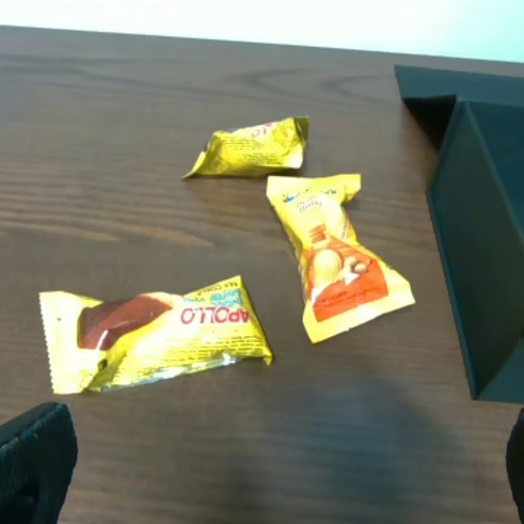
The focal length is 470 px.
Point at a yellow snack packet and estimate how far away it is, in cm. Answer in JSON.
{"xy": [261, 150], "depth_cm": 35.9}
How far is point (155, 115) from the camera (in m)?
0.432
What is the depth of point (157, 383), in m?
0.246
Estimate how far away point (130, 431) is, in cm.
22.7
